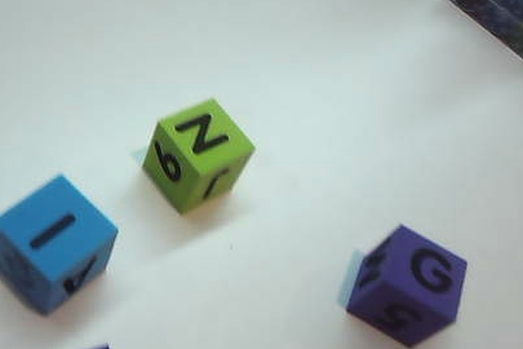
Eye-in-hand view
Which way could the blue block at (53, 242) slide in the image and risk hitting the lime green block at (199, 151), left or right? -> right
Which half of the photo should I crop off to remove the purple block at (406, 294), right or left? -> right
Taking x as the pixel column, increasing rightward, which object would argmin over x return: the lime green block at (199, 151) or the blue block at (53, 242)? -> the blue block
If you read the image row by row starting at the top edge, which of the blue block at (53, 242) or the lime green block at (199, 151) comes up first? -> the lime green block
